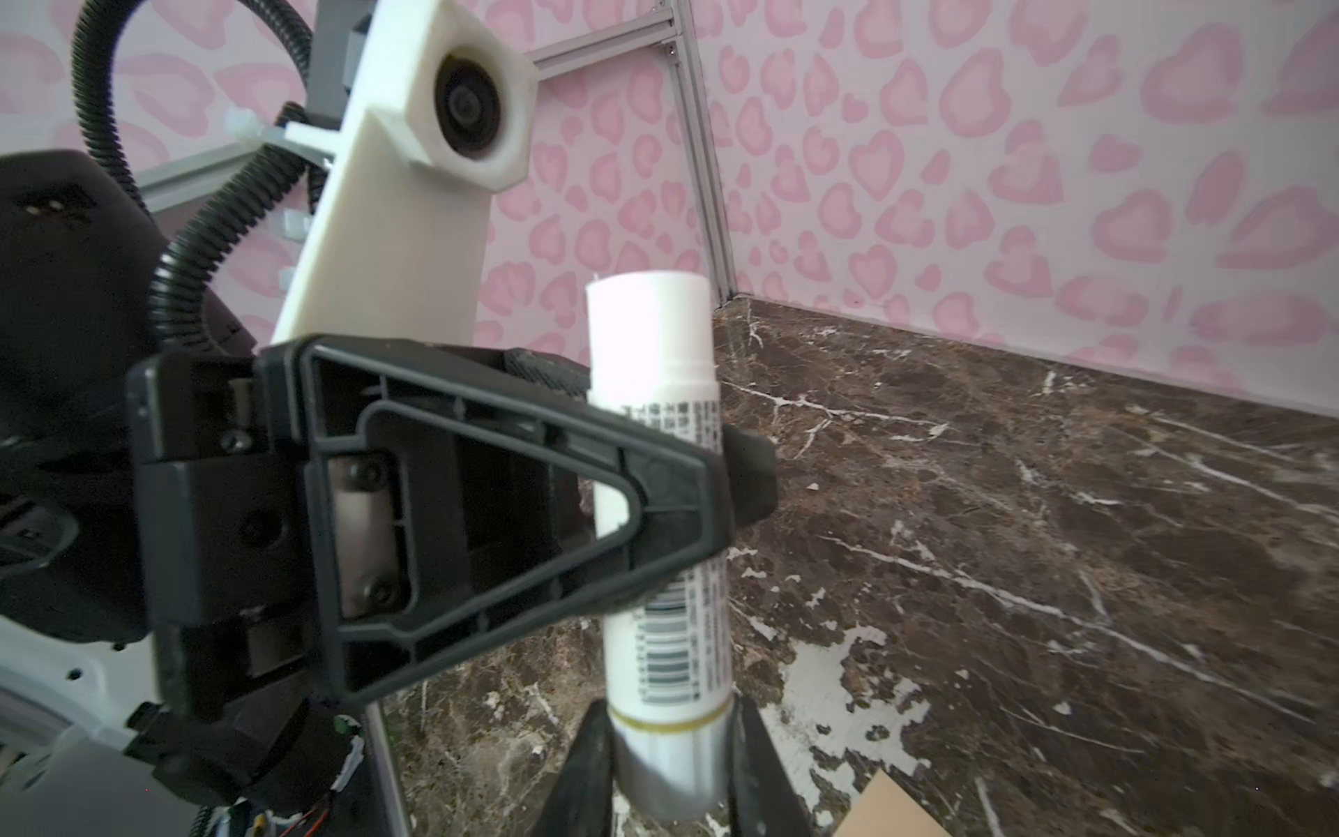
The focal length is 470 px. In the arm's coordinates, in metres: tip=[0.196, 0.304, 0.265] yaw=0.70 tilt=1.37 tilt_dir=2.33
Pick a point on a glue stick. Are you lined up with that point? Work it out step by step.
Glue stick: at (653, 347)
Where the gripper would land if lowered straight down: (660, 688)
Offset right in the picture ≈ 0.015 m
Offset up in the picture ≈ 0.029 m
Picture right, in the arm's axes = (cos(yaw), sin(yaw)) = (cos(0.70), sin(0.70)) = (0.765, 0.644)
Picture up, in the arm's axes = (-sin(yaw), cos(yaw)) = (-0.644, 0.765)
Move = offset right × picture right + offset up × picture up = 0.015 × (0.765, 0.644) + 0.029 × (-0.644, 0.765) = (-0.007, 0.032) m
Goal = tip + move = (0.196, 0.304) + (-0.007, 0.032) = (0.189, 0.336) m
Length of the move = √((-0.007)² + 0.032²) = 0.033 m
Lined up (within 0.02 m)? 0.033 ≥ 0.02, so no
